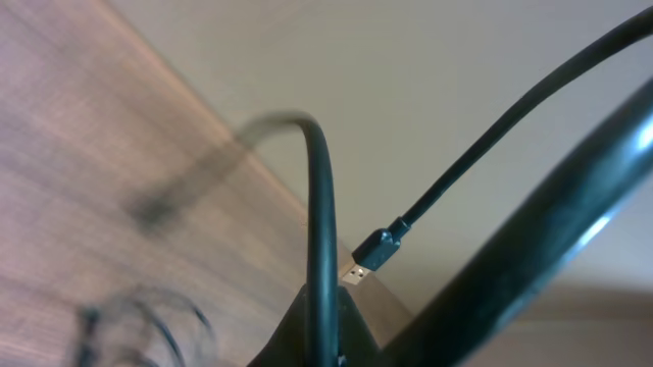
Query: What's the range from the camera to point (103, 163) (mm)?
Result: Somewhere near 380 millimeters.
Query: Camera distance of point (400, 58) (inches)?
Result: That's 16.9 inches.
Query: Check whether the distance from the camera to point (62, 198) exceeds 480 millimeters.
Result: no
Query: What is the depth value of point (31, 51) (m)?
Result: I'd estimate 0.346 meters.
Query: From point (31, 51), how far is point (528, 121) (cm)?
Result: Best guess: 61.6 centimeters.
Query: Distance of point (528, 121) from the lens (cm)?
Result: 47.1 centimeters from the camera.
